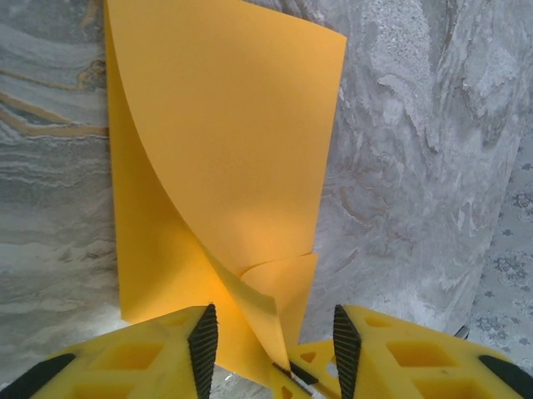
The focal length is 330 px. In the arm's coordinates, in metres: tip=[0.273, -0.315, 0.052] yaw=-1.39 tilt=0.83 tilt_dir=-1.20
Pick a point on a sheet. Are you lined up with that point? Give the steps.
Sheet: at (225, 150)
Spot straight below the gripper: (201, 277)
Error right in the picture ≈ 0.013 m
Error up in the picture ≈ 0.043 m
Picture right, in the arm's axes = (cos(yaw), sin(yaw)) = (cos(-1.39), sin(-1.39)) = (0.180, -0.984)
Picture up, in the arm's axes = (-sin(yaw), cos(yaw)) = (0.984, 0.180)
Move = error right * picture right + error up * picture up = 0.013 * (0.180, -0.984) + 0.043 * (0.984, 0.180) = (0.045, -0.005) m
New position = tip + move = (0.273, -0.315) + (0.045, -0.005) = (0.318, -0.320) m
Distance to move = sqrt(0.045^2 + (-0.005)^2) = 0.045 m
Lined up (within 0.02 m)? 0.045 >= 0.02, so no
